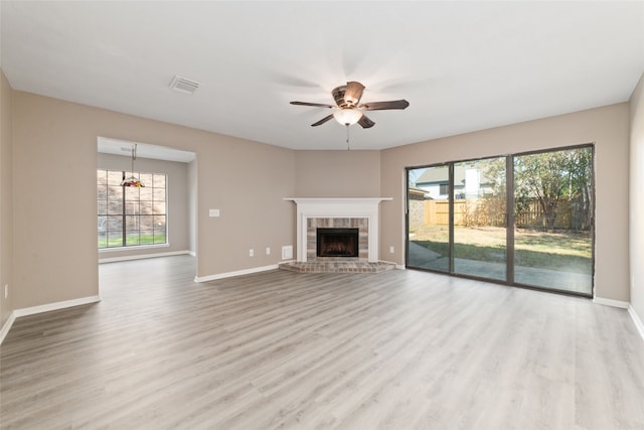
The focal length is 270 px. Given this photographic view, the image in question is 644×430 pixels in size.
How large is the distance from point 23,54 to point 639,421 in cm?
522

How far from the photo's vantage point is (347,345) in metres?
2.41

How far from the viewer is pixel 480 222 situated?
4.69 metres

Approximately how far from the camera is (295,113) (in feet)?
12.3

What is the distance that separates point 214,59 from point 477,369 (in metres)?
3.39

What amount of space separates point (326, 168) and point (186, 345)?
4.43 m

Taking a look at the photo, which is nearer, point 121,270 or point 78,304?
point 78,304

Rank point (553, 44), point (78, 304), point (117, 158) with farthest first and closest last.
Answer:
point (117, 158), point (78, 304), point (553, 44)

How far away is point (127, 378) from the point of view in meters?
1.94

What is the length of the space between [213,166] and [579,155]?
560 cm

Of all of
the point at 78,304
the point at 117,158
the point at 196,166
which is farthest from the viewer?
the point at 117,158

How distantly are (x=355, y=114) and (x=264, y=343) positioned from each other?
2408 millimetres

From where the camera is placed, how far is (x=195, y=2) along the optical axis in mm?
1775

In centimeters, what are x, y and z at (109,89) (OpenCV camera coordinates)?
(-237, -140, 301)

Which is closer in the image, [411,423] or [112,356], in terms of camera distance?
[411,423]

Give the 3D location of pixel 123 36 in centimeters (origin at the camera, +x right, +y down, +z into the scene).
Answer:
(-156, -140, 212)

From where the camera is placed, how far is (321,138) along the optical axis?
5.05 m

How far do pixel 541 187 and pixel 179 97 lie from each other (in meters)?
5.24

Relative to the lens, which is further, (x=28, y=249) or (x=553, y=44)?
(x=28, y=249)

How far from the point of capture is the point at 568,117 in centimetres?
374

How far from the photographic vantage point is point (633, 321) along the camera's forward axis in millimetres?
2939

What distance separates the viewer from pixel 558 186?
13.1ft

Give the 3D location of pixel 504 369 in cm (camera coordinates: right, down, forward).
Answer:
(140, 118, 207)
